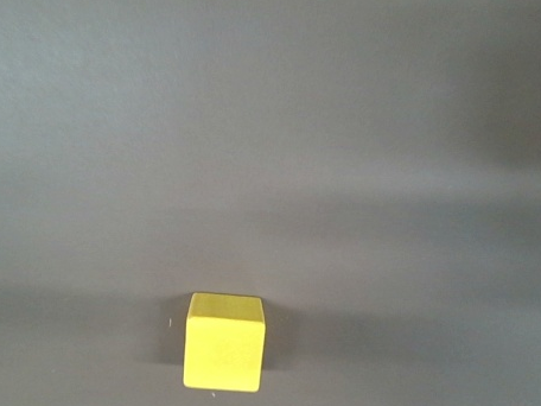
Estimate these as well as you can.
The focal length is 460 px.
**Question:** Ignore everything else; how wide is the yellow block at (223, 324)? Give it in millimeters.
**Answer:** 48 mm

